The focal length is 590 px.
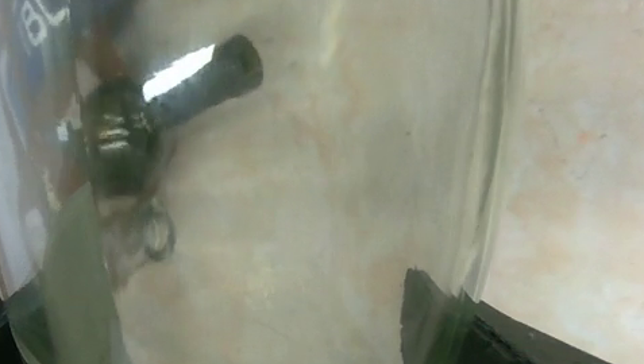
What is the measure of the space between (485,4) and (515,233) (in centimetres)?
12.0

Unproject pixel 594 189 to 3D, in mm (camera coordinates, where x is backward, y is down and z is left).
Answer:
(-295, 4, -127)

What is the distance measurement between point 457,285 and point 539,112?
10.0cm

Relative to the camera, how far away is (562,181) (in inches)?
11.89

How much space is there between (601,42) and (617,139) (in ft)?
0.151

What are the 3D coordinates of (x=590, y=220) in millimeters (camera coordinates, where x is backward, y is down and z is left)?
(-296, 19, -126)

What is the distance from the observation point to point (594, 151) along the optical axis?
29.5 centimetres

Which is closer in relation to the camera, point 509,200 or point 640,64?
point 640,64

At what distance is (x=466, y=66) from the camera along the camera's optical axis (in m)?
0.327

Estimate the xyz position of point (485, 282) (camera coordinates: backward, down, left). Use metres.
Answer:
(-0.319, 0.053, -0.084)

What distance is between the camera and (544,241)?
306 millimetres

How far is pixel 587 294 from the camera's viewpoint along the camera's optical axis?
0.974ft

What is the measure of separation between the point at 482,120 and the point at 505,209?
48mm

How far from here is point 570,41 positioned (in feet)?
0.986

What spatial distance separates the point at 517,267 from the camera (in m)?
0.312

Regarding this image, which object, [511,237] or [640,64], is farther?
[511,237]

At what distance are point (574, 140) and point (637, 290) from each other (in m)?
0.075

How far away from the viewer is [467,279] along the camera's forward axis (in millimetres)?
327

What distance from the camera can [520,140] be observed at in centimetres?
31.1

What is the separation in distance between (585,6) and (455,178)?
0.102m
